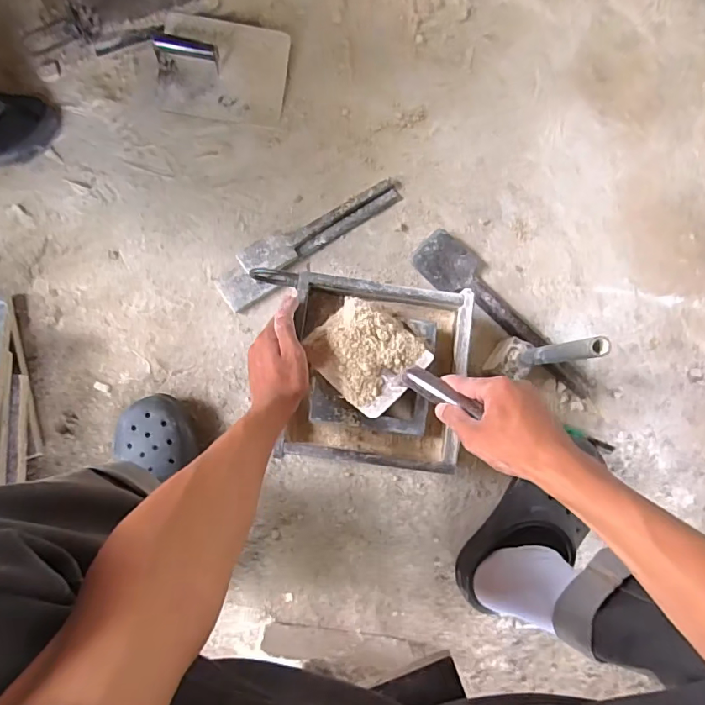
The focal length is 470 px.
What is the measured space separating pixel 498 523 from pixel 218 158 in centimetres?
71.3

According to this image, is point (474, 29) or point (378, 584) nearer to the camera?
point (378, 584)

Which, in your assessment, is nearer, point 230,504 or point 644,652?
point 230,504

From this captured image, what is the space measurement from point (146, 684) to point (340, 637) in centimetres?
46.6

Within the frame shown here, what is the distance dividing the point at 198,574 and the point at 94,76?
0.886 meters

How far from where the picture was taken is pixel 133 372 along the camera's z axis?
70.3cm

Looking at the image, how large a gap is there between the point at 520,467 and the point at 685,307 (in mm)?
576

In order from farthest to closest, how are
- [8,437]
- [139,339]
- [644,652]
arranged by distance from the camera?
[139,339] → [8,437] → [644,652]

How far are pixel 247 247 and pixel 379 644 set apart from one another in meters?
0.598

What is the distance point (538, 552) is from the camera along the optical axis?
0.576 meters

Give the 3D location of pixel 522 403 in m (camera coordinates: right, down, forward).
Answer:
(0.140, 0.043, 0.393)

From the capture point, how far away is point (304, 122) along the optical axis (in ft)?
2.657

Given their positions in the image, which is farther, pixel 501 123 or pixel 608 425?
pixel 501 123

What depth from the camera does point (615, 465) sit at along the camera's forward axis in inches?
28.14

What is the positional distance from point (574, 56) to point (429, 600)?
925 millimetres

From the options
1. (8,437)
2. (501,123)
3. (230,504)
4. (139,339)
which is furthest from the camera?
(501,123)

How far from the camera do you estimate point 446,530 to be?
68.9 cm

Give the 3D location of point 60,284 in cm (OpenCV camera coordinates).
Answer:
(-45.5, -10.5, 72.5)

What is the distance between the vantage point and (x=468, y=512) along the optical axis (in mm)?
697

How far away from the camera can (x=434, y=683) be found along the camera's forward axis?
0.473 metres

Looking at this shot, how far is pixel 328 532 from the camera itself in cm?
67.7

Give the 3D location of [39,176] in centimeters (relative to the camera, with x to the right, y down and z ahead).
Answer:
(-51.4, -28.8, 76.9)

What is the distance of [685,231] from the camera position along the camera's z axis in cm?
79.1
